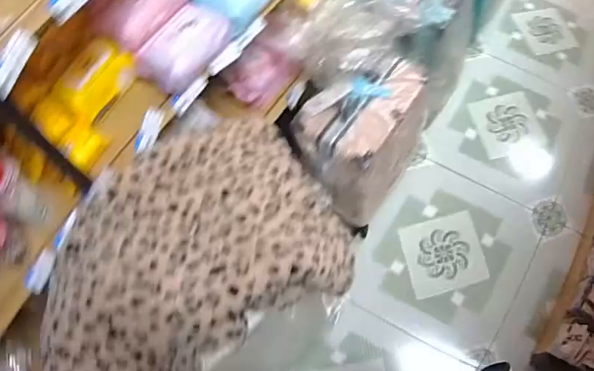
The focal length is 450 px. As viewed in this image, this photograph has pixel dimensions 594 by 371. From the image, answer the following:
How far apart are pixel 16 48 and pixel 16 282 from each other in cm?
43.4

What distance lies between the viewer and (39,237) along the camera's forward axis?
2.320ft

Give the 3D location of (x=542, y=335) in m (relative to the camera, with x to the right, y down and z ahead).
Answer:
(0.752, 0.511, 1.232)

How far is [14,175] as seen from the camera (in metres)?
0.616

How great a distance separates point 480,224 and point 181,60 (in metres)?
1.129

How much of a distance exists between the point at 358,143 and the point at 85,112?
2.038ft

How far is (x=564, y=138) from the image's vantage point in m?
1.470

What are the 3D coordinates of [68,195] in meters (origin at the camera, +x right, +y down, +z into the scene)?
(-0.398, 0.034, 0.725)

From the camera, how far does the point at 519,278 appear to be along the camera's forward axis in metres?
1.339

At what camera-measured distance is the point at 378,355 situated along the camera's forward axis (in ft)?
4.359

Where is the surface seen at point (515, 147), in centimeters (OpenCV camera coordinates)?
(78.4, -11.2, 149.6)

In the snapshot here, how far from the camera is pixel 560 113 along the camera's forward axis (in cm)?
151.0

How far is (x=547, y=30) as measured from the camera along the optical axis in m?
1.662

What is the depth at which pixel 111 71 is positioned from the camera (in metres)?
0.764

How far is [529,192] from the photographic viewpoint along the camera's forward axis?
1446mm
